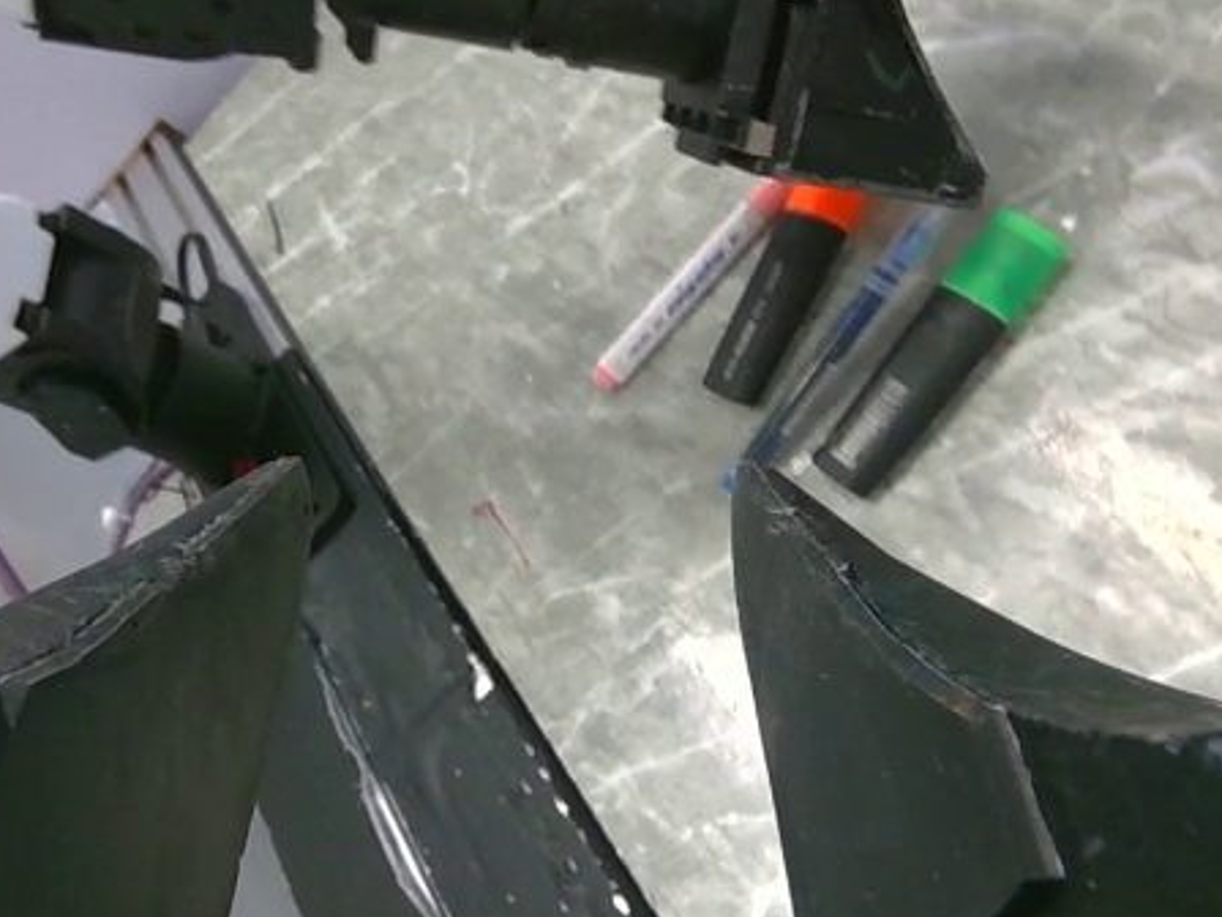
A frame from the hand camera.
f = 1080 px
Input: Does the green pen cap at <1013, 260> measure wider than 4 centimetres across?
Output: No.
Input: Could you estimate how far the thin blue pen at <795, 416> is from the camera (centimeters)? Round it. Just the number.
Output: 38
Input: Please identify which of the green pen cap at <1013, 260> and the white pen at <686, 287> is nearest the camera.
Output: green pen cap
